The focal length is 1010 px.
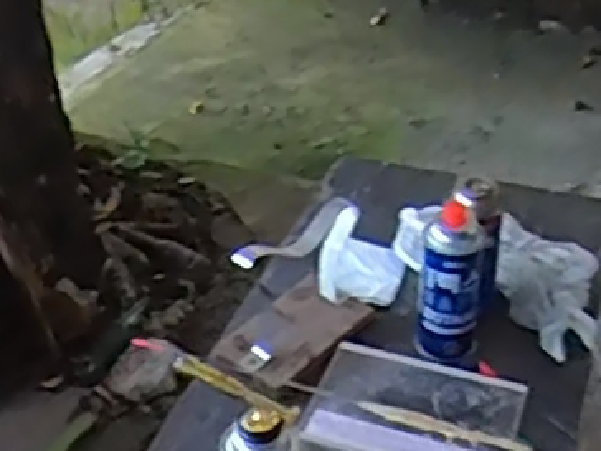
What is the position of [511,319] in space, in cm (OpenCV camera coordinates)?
(24.6, 11.0, 121.1)

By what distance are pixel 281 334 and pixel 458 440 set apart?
0.376 meters

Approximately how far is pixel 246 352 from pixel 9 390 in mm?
724

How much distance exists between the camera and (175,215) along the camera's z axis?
211.8 centimetres

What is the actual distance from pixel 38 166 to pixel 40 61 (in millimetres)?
190

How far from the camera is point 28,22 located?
1.633 m

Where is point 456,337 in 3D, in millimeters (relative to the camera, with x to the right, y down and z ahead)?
(170, 123, 1127)

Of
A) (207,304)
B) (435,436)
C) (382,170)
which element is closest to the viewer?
(435,436)

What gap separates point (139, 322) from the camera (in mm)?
1847

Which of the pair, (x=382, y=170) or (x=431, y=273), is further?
(x=382, y=170)

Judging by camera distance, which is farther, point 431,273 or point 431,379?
point 431,273

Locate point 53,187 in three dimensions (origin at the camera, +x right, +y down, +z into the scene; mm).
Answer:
(-444, -68, 1800)

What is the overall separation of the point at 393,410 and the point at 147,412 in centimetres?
100.3

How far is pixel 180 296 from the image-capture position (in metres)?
1.908

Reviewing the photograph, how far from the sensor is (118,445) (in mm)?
1664

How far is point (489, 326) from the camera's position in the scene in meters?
1.219

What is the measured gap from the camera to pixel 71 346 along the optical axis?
5.788 ft

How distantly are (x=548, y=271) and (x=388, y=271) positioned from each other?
0.189 metres

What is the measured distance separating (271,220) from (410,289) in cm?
95.9

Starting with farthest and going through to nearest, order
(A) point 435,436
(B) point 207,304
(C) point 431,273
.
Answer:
(B) point 207,304 > (C) point 431,273 > (A) point 435,436

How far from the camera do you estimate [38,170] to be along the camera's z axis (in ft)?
5.779

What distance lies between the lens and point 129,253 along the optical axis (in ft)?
6.566
